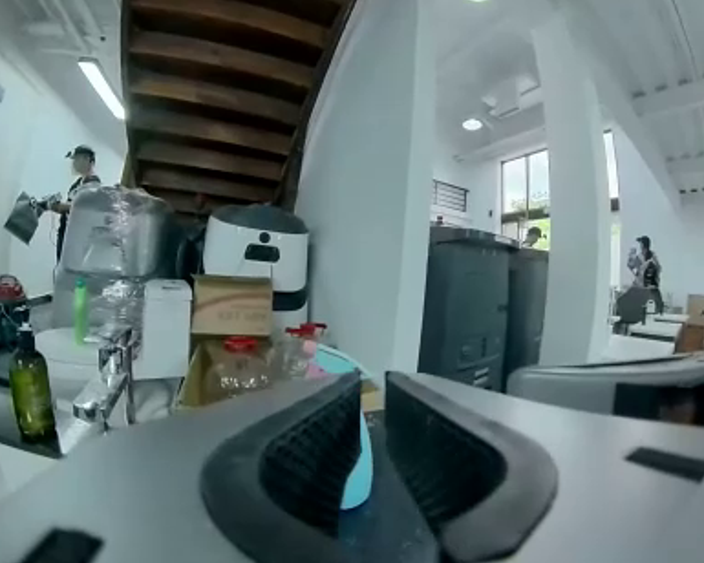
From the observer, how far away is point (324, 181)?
162.3cm

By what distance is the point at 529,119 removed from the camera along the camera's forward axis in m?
5.160

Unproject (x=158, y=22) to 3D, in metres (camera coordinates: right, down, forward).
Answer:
(-1.153, -1.399, 0.979)

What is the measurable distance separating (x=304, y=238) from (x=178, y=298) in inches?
27.39

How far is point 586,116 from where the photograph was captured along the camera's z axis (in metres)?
0.863

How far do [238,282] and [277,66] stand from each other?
1338 mm

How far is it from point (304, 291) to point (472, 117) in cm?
694.3

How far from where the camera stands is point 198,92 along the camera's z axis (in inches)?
54.95

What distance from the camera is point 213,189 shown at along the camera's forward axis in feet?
6.916

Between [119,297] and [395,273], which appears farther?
[119,297]

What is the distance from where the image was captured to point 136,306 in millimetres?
1170

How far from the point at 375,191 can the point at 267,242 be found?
1.946ft

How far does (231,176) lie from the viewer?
212.1 cm

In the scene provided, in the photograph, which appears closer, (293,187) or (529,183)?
(293,187)

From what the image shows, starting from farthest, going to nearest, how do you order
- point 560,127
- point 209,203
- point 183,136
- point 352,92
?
point 209,203
point 183,136
point 352,92
point 560,127

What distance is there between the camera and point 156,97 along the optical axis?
4.421ft

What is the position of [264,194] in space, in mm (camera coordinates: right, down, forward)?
(-779, -745, 2289)

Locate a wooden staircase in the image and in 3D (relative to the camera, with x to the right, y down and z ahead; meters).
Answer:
(247, 11), at (-0.615, -1.441, 1.043)
